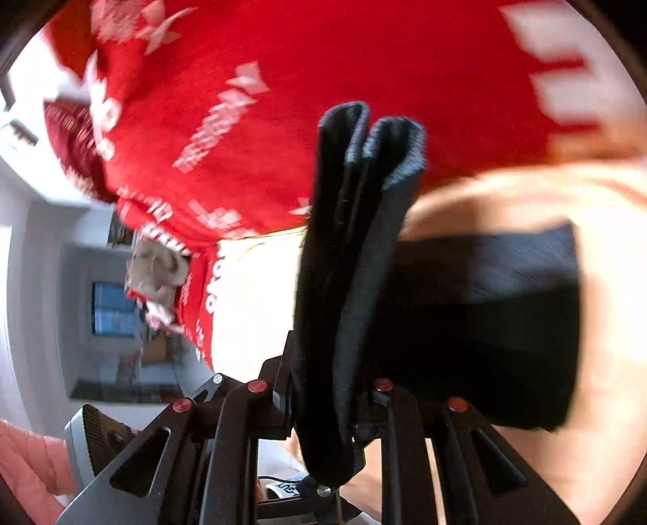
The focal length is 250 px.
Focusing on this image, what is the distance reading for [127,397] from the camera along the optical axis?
8.898ft

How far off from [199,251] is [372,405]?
1.23m

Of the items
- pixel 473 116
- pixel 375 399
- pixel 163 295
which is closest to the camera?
pixel 375 399

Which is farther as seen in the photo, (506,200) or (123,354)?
(123,354)

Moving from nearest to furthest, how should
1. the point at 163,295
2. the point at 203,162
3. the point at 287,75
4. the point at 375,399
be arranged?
the point at 375,399 → the point at 287,75 → the point at 203,162 → the point at 163,295

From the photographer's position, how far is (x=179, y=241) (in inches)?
40.54

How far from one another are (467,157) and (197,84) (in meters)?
0.31

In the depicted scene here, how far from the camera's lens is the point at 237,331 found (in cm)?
64.6

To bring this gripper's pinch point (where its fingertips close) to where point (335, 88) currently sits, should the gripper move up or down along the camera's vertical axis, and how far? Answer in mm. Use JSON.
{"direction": "up", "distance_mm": 205}

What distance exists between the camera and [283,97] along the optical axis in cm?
20.7

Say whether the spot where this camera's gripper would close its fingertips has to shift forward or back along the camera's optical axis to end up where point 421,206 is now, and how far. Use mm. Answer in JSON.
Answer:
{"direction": "forward", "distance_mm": 144}

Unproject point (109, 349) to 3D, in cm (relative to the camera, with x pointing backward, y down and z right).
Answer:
(-277.5, 114.3, -322.4)

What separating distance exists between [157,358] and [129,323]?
75.6 centimetres

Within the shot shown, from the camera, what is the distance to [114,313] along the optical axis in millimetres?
2790

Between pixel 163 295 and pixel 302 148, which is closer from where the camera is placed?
pixel 302 148

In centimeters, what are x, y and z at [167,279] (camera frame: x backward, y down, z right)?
(-136.8, 2.1, -93.0)

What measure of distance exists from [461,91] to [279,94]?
0.573 feet

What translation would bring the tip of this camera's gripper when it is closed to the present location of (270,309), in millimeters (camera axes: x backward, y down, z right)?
(-397, 35, -99)

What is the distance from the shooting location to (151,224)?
936 millimetres

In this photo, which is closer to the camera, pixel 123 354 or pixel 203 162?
pixel 203 162

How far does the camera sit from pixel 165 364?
3459 mm

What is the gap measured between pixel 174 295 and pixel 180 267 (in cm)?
22.9

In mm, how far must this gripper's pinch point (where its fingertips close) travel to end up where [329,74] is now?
215

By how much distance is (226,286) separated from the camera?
755mm

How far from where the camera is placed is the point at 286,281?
1.637ft

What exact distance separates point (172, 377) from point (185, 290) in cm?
310.7

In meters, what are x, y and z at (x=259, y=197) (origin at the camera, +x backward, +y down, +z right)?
(-0.399, -0.133, -0.096)
